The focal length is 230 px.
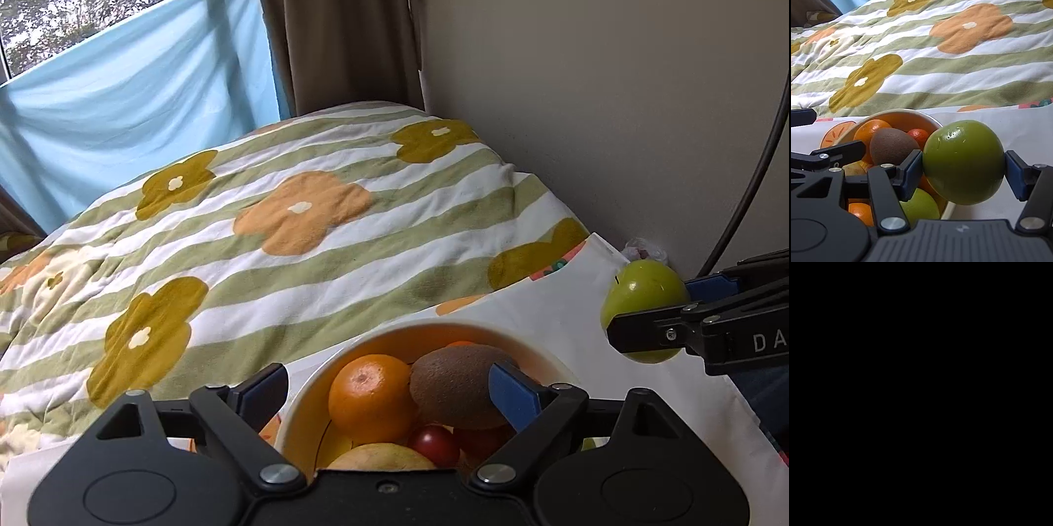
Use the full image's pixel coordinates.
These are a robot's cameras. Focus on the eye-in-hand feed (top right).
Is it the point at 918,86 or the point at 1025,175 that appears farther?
the point at 918,86

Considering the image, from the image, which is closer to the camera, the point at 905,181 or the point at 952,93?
the point at 905,181

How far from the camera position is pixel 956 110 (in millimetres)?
347

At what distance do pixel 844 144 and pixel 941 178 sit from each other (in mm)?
99

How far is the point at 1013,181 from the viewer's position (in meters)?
0.11

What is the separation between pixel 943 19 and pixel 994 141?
808 mm

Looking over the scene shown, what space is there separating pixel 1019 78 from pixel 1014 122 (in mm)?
295

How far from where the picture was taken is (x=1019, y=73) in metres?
0.53

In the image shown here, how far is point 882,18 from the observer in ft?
3.49

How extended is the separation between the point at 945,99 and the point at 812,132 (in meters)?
0.34

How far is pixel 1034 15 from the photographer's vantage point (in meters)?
0.63

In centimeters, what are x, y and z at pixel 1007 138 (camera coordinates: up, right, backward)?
(-0.9, 9.8, -26.4)

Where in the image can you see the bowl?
(935, 125)

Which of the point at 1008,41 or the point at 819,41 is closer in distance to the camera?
the point at 1008,41

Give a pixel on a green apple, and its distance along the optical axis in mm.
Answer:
[963,161], 121 mm

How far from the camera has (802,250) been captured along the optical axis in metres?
0.05

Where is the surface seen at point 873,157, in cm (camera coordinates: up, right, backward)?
(-2.7, -4.9, -23.6)

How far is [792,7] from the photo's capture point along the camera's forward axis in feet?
5.00

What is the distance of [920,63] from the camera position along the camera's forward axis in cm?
70.3
